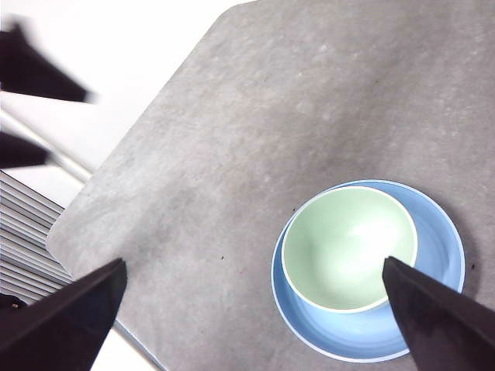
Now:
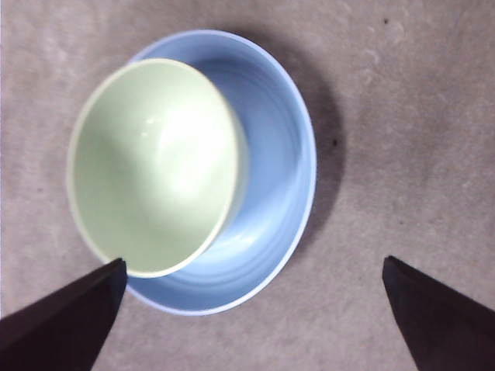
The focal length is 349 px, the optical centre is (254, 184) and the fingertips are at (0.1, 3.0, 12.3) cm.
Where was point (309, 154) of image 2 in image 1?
[459, 264]
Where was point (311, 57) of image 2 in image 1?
[458, 211]
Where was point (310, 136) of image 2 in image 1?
[462, 252]
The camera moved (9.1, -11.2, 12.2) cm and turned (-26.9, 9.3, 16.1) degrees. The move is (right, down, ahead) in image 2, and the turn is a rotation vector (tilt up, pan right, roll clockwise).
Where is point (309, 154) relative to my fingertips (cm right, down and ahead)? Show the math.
Same point in image 1: (459, 264)
Lens distortion: small
Without the rotation = (459, 264) rotated by (26.9, -9.3, -16.1) degrees = (386, 48)
Disparity in y = 48 − 154 = -106 px
Pixels from centre = 48 − 184 = -136 px
Depth = (focal length × move down − pixels from centre × move ahead) ÷ disparity = (349 × (-11.2) − (-136) × 12.2) ÷ (-106) = (-3908.8 − (-1659.2)) ÷ (-106) = -2249.6 ÷ (-106) = 21.2 cm
Right of the camera = (x − centre x) × depth ÷ focal length = (309 − 254) × 21.2 ÷ 349 = 3.3 cm
Down from the camera = (y − centre y) × depth ÷ focal length = (154 − 184) × 21.2 ÷ 349 = -1.8 cm
Offset = (right, down, depth) − fingertips = (3.3, -1.8, 21.2) − (0.1, 3.0, 12.3) = (3.2, -4.8, 8.9) cm
Between the fingers? no
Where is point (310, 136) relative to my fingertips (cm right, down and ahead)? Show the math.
Same point in image 1: (462, 252)
Lens distortion: small
Without the rotation = (462, 252) rotated by (26.9, -9.3, -16.1) degrees = (388, 35)
Disparity in y = 35 − 136 = -101 px
Pixels from centre = 35 − 184 = -149 px
Depth = (focal length × move down − pixels from centre × move ahead) ÷ disparity = (349 × (-11.2) − (-149) × 12.2) ÷ (-101) = (-3908.8 − (-1817.8)) ÷ (-101) = -2091 ÷ (-101) = 20.7 cm
Right of the camera = (x − centre x) × depth ÷ focal length = (310 − 254) × 20.7 ÷ 349 = 3.3 cm
Down from the camera = (y − centre y) × depth ÷ focal length = (136 − 184) × 20.7 ÷ 349 = -2.8 cm
Offset = (right, down, depth) − fingertips = (3.3, -2.8, 20.7) − (0.1, 3.0, 12.3) = (3.2, -5.8, 8.4) cm
Between the fingers? no
